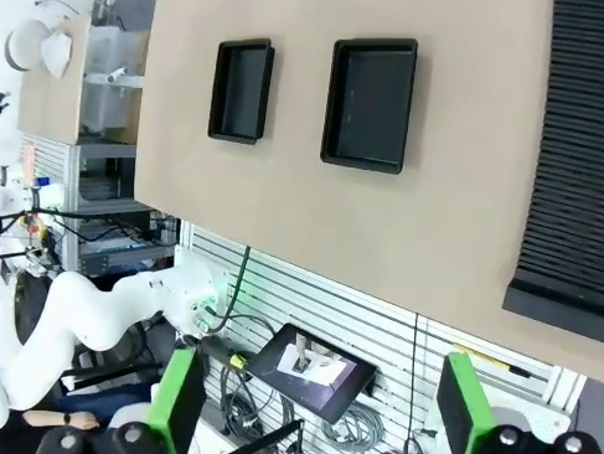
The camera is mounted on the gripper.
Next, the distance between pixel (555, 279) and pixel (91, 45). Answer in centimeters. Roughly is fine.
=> 220 cm
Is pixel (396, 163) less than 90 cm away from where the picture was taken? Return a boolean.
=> True
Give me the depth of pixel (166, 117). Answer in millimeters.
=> 992 mm
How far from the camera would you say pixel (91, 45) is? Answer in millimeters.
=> 1907 mm
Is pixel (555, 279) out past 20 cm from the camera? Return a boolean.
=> True
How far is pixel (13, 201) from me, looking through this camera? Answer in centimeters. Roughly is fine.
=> 168 cm
